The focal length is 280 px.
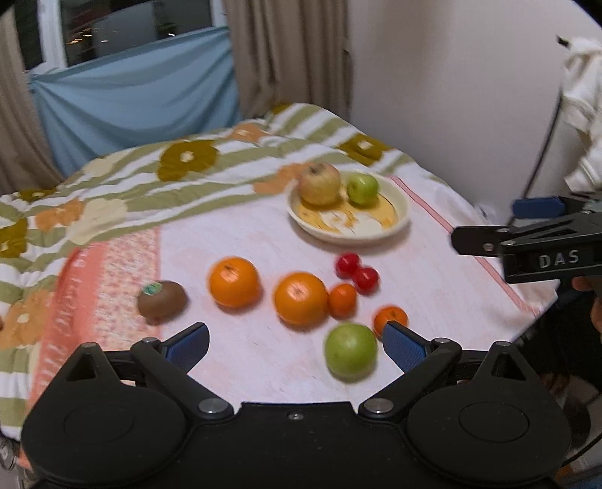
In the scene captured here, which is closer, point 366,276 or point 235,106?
point 366,276

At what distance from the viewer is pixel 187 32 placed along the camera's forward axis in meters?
1.013

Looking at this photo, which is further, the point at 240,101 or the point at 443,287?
the point at 240,101

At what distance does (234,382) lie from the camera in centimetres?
25.9

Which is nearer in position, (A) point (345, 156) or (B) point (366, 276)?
(B) point (366, 276)

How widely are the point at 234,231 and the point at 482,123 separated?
943 mm

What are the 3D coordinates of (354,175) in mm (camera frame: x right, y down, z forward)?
(94, -140, 437)

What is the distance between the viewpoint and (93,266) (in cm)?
37.8

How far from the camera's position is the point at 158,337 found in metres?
0.295

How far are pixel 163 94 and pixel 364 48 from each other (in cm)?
108.8

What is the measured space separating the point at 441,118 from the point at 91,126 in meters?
1.726

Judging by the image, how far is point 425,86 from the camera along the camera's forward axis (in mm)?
913

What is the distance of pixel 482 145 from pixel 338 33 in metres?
0.970

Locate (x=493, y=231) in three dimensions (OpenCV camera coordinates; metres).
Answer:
(0.117, -0.018, 0.137)

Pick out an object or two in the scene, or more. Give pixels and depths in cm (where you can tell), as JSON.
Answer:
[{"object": "reddish-yellow apple", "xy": [320, 183], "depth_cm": 41.0}, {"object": "cream plate", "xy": [397, 226], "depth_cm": 37.0}, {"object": "wall", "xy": [452, 94], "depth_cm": 81.5}, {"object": "white sleeve", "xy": [583, 113]}, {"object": "kiwi", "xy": [162, 301], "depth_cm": 29.6}, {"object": "small green apple", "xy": [362, 188], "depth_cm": 42.6}]

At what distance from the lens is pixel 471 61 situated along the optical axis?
65.4 centimetres

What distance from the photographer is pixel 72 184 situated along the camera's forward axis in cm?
99.2

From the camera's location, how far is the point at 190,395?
2.55 inches
